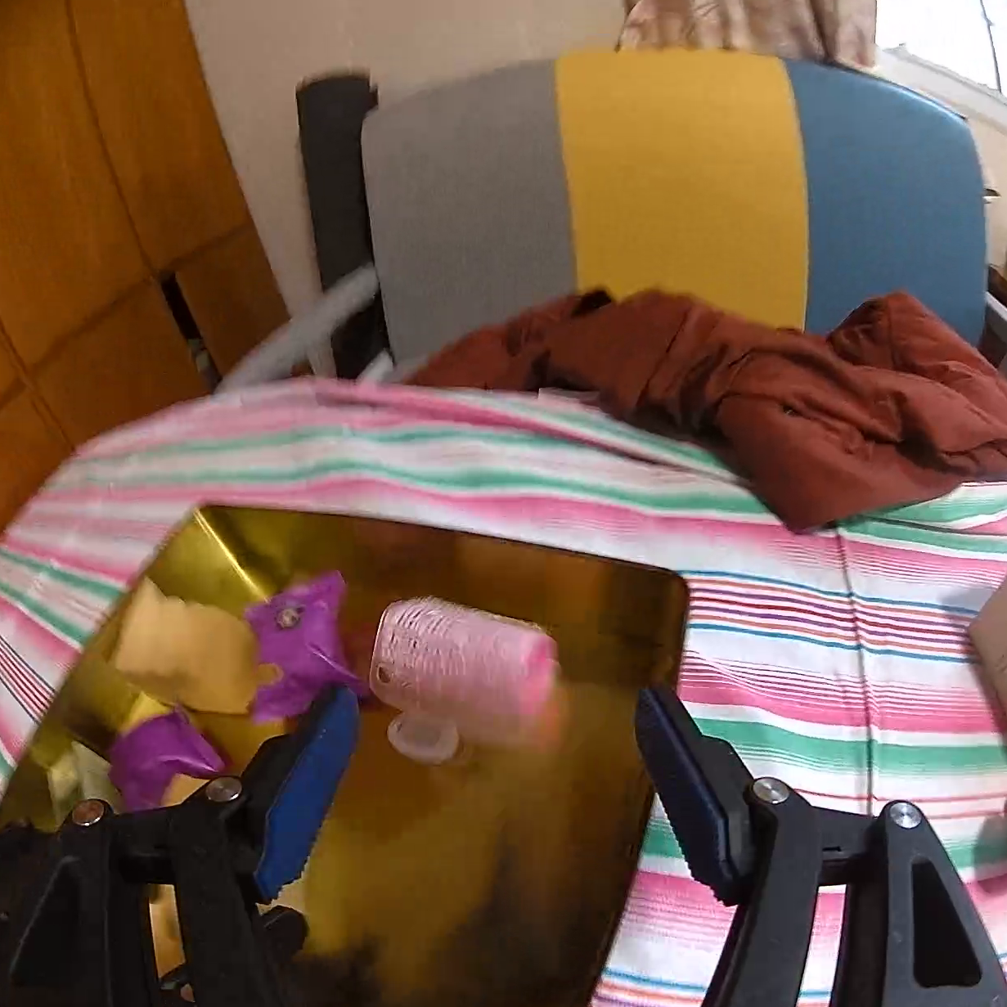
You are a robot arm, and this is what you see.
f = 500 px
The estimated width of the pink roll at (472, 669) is 4.4 centimetres.
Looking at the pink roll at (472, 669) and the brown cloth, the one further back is the brown cloth.
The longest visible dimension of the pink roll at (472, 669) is 7.3 centimetres.
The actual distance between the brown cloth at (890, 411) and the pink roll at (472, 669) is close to 30.9 centimetres.
